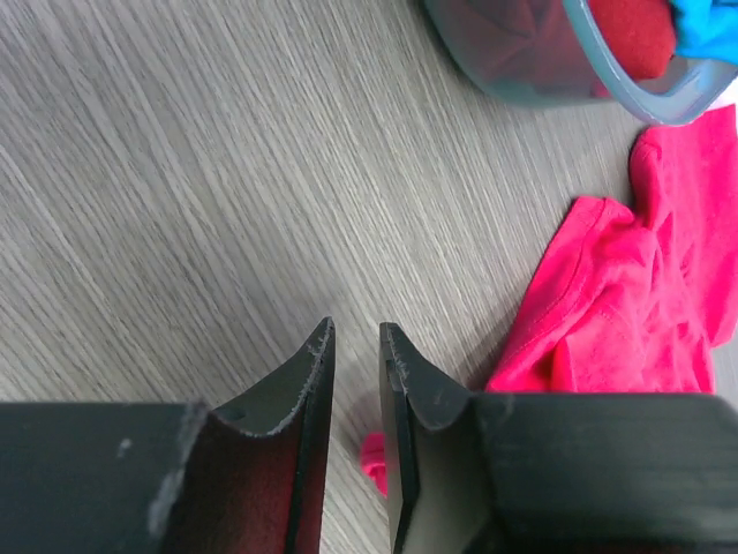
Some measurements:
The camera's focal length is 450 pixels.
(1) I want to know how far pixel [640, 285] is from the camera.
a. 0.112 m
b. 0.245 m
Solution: b. 0.245 m
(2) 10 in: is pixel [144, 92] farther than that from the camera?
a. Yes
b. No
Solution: b. No
